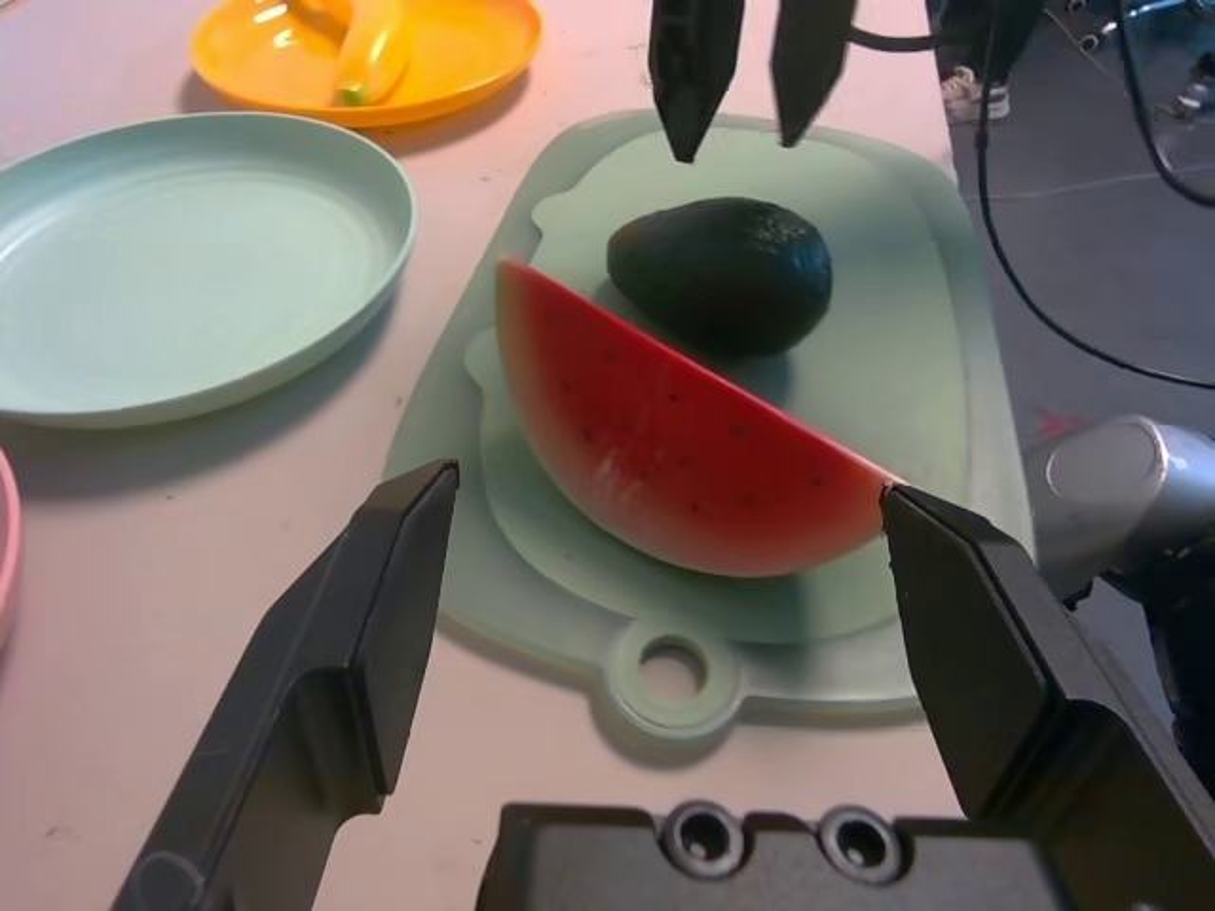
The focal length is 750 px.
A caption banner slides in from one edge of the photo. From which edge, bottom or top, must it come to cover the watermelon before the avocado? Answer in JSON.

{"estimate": "bottom"}

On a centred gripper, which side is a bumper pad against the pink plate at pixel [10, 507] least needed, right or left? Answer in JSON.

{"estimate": "right"}

